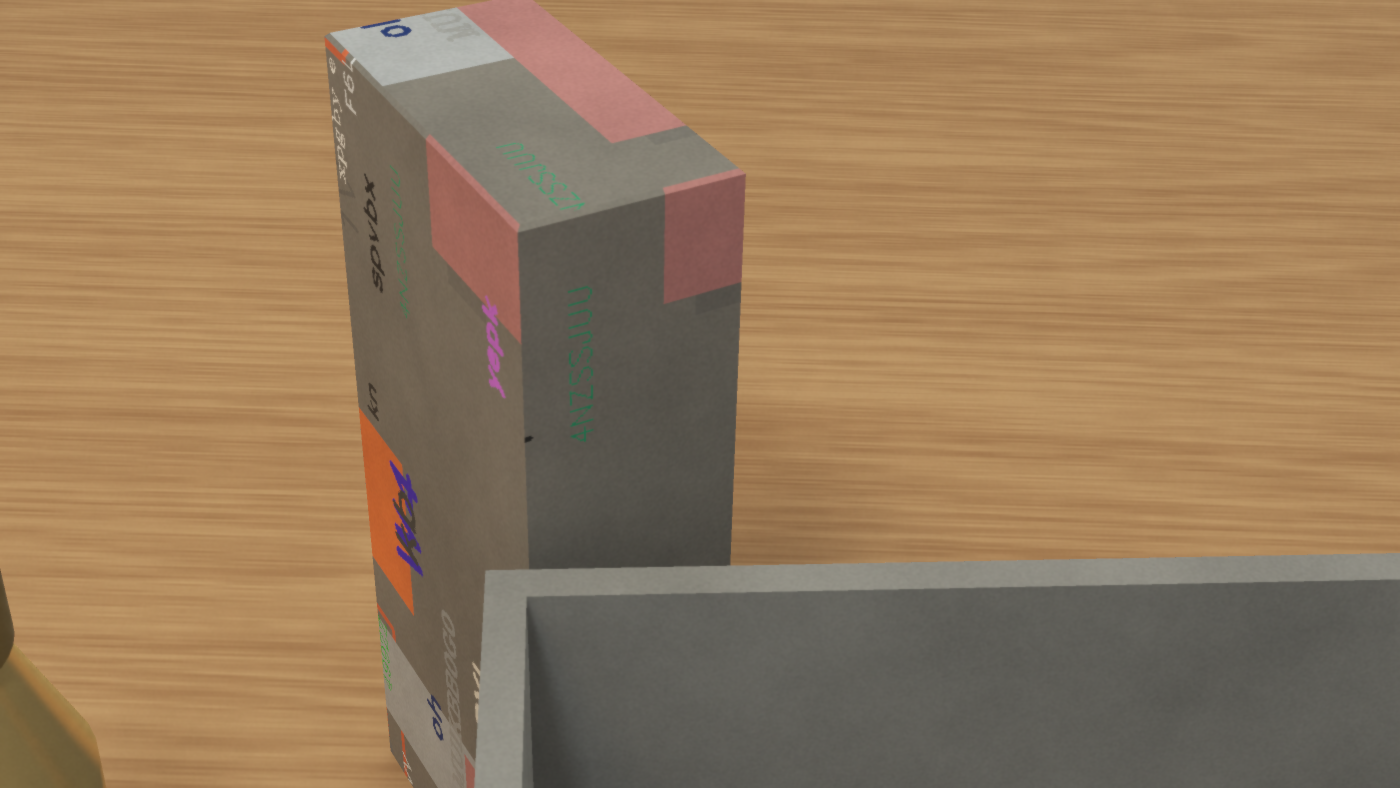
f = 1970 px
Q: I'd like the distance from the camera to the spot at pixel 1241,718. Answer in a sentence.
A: The camera's distance to the spot at pixel 1241,718 comes out to 347 mm.
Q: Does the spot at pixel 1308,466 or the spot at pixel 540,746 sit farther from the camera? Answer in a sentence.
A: Of the spot at pixel 1308,466 and the spot at pixel 540,746, the more distant from the viewpoint is the spot at pixel 1308,466.
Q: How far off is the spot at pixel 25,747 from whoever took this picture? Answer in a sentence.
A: The distance from the camera to the spot at pixel 25,747 is 306 mm.
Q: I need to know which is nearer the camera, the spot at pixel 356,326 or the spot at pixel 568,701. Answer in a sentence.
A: Measured from the camera, the closer of the spot at pixel 356,326 and the spot at pixel 568,701 is the spot at pixel 568,701.
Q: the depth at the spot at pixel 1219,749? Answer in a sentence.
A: From the lens, the spot at pixel 1219,749 is about 351 mm away.
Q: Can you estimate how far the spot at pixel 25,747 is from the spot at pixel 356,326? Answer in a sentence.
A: The vector from the spot at pixel 356,326 to the spot at pixel 25,747 has a length of 113 mm.
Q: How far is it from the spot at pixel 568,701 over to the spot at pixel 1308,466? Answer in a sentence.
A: The estimated distance from the spot at pixel 1308,466 to the spot at pixel 568,701 is 299 mm.
